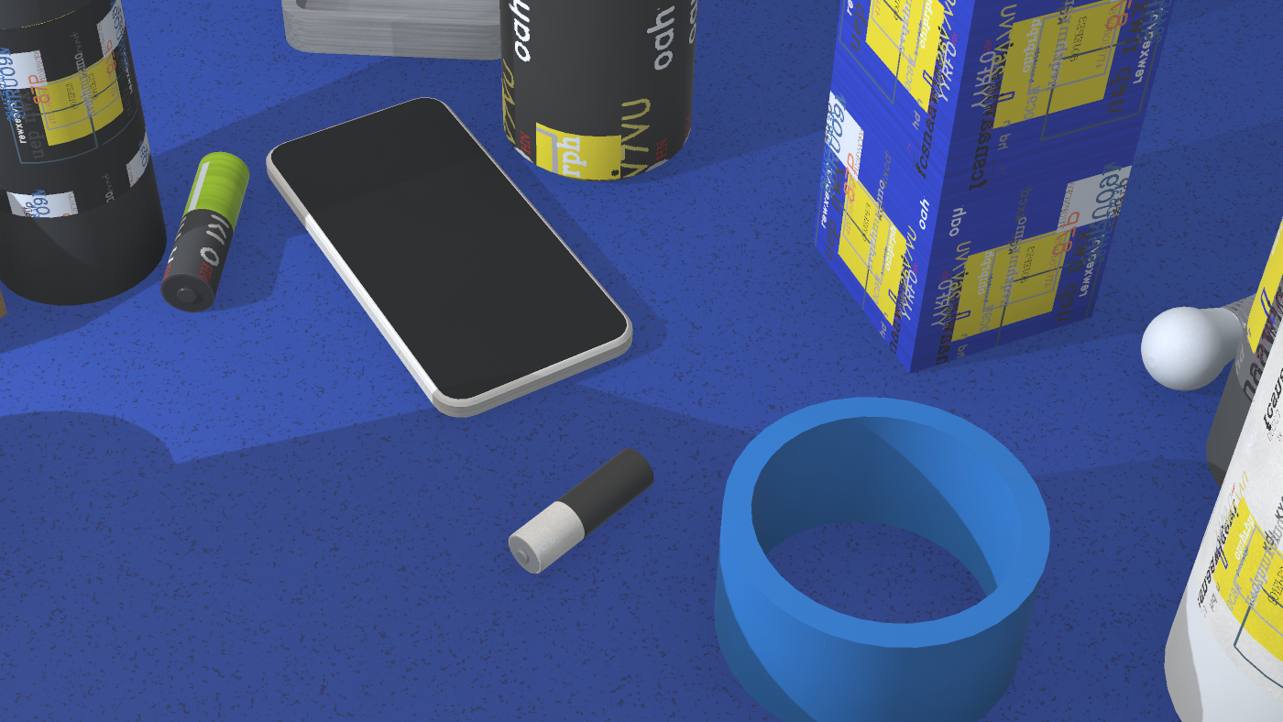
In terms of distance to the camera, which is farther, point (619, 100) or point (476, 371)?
point (619, 100)

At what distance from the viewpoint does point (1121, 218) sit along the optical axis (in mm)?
716

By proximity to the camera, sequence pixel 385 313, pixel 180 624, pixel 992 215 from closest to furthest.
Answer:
pixel 180 624 → pixel 992 215 → pixel 385 313

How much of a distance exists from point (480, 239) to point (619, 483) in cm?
12.7

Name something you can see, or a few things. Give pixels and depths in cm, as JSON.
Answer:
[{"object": "phone", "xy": [448, 257], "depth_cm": 68.0}]

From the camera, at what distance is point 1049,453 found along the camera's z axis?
63.3cm

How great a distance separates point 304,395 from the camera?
643 mm

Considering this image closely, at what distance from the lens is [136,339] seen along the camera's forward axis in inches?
25.95

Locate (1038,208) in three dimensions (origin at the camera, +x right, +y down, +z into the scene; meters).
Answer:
(0.127, -0.049, 0.624)

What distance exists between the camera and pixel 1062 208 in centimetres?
62.9

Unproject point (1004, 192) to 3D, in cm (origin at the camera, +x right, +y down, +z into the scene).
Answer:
(11.4, -5.3, 61.2)

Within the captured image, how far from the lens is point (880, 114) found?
62.3 cm

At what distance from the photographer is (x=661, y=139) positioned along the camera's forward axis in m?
0.713

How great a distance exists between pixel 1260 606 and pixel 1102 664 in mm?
76

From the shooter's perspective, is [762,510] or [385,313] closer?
[762,510]

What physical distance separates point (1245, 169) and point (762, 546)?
272 millimetres

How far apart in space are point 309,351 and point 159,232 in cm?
7.4

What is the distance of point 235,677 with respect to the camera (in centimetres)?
56.3
